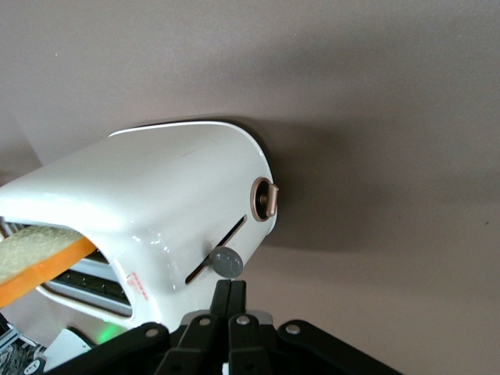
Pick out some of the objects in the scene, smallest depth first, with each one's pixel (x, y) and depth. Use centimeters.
1. white toaster: [154, 202]; 18.6 cm
2. toy bread slice: [33, 255]; 20.2 cm

